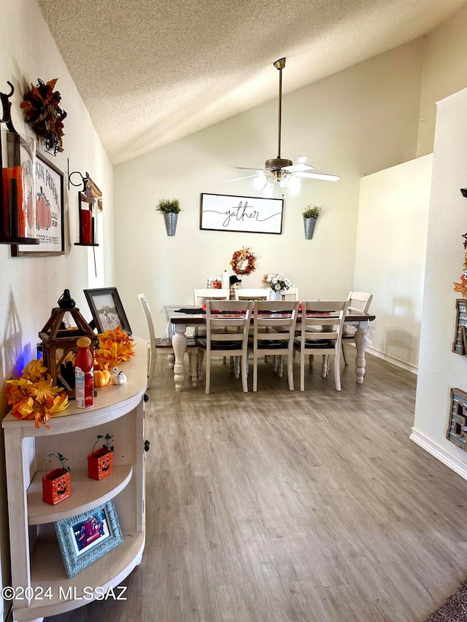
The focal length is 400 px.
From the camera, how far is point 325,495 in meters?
2.34

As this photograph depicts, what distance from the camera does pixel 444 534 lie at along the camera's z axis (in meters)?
2.04

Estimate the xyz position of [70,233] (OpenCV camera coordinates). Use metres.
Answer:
(-1.01, -0.48, 2.49)

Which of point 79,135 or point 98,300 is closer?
point 98,300

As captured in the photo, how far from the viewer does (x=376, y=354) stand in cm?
574

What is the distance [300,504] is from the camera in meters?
2.26

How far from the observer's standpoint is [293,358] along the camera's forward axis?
5.34 meters

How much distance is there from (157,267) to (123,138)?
1.91 meters

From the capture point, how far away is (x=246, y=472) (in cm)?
257

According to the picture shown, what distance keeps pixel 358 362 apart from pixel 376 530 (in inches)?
97.3

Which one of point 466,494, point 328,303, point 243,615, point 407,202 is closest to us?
point 243,615

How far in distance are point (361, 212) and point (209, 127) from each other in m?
2.58

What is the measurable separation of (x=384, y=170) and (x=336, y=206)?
832 millimetres

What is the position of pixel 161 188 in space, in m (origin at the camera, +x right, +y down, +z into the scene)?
(-0.99, -1.69, 5.55)

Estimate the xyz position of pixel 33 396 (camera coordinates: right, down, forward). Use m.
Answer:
(-0.66, 0.28, 1.33)

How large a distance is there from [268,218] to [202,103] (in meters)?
2.07

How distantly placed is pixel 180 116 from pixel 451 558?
433 centimetres

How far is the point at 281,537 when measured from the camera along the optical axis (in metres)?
2.00

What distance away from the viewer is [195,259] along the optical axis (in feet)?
18.9

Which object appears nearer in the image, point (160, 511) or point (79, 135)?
point (160, 511)

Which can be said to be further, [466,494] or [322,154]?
[322,154]

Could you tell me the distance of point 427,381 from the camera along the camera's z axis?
2953mm

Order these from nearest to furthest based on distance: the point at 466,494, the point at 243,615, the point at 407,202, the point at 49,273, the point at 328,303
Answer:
the point at 243,615
the point at 49,273
the point at 466,494
the point at 328,303
the point at 407,202
